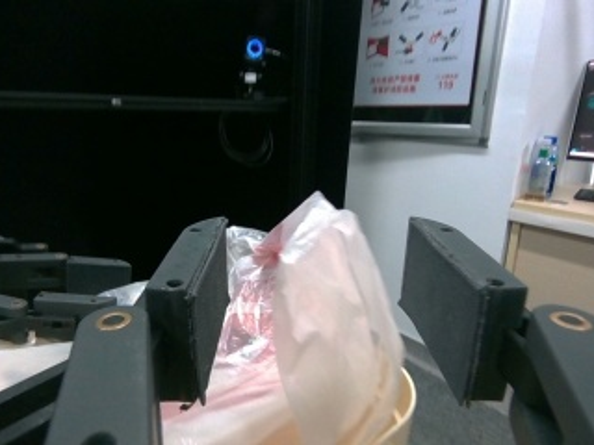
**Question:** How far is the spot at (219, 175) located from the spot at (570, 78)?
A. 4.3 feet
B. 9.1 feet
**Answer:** A

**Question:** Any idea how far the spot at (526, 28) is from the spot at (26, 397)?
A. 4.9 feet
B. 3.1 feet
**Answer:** A

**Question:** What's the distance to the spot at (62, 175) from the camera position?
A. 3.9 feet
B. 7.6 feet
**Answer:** A

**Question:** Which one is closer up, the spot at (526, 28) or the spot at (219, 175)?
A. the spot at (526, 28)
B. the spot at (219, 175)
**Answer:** A

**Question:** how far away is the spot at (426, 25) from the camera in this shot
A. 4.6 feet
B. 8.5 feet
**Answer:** A

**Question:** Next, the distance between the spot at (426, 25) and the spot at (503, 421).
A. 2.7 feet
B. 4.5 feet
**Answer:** B

